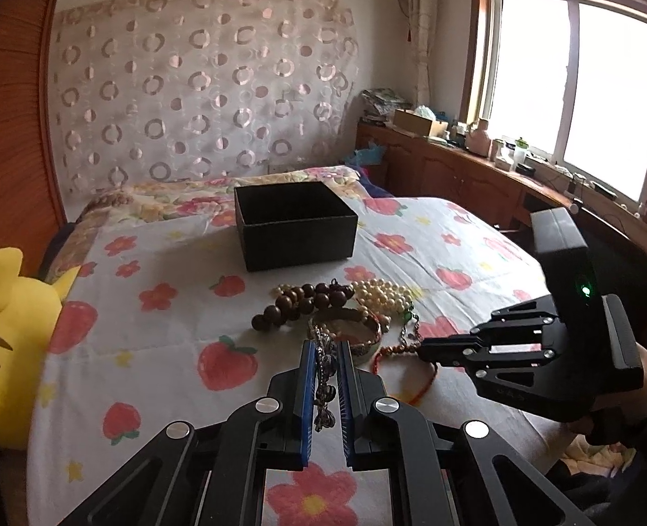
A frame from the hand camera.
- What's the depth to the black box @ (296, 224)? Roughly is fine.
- Looks like 0.29 m.
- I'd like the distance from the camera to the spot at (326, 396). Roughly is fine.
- Looks like 0.11 m.
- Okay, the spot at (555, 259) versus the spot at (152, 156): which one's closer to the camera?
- The spot at (555, 259) is the nearer one.
